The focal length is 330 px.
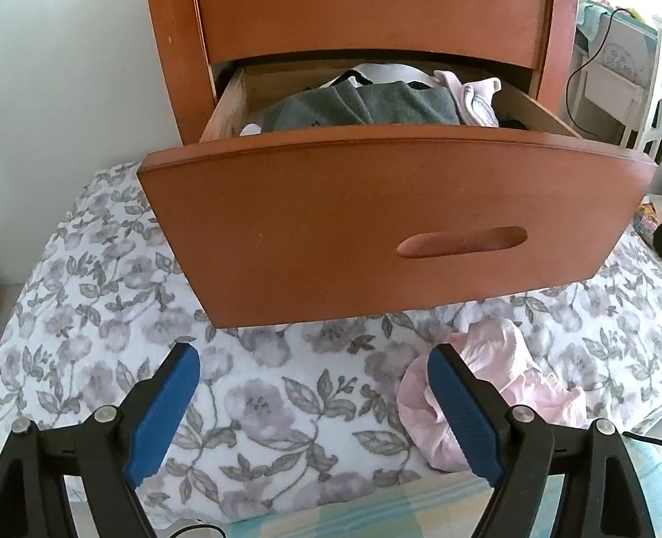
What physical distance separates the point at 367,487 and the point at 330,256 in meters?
0.234

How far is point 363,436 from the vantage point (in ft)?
0.989

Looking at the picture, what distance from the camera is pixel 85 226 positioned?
1.729 feet

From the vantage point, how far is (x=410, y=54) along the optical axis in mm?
368

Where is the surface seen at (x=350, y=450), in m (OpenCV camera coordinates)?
(0.022, 0.183, 0.292)

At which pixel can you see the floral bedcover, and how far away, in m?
(128, 320), 0.391 m

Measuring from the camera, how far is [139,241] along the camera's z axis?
0.490 metres

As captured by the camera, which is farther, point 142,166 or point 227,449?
point 227,449

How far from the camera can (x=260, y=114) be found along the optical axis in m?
0.394

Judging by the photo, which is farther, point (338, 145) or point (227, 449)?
point (227, 449)

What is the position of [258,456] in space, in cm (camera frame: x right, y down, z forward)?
(-7.1, 19.2, 28.7)

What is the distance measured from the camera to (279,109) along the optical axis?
22.4cm

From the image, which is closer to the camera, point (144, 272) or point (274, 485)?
point (274, 485)

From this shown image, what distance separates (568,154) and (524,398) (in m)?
0.264

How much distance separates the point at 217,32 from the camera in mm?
239

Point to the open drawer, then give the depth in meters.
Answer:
[393,214], 0.178 meters

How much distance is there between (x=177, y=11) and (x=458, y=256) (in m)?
0.325

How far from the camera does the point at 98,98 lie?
1.790ft

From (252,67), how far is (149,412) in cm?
42.4
